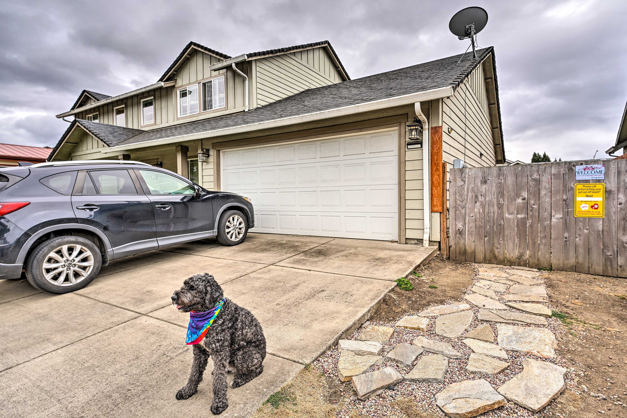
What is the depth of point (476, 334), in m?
2.383
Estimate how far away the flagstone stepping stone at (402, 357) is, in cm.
207.0
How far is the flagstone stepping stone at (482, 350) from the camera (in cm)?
214.6
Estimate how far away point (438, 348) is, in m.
2.168
